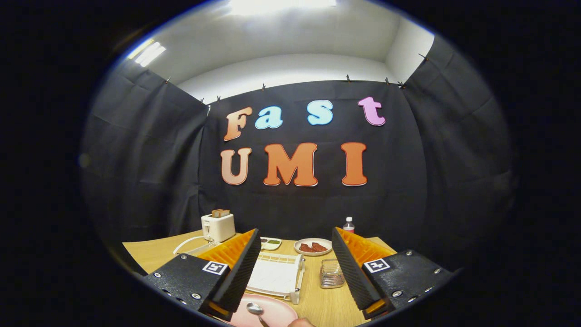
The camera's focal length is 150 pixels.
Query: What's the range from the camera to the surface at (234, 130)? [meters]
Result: 1.104 metres.
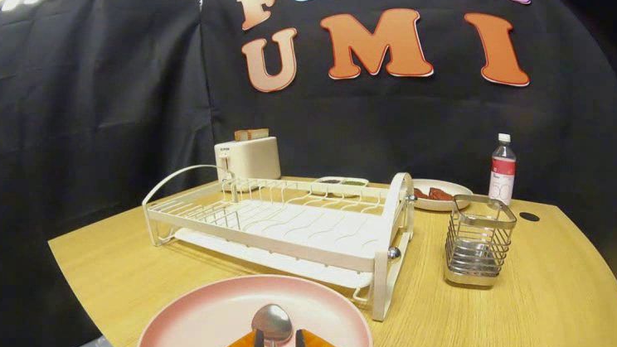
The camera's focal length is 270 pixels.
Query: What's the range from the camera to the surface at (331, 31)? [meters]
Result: 0.843 metres.
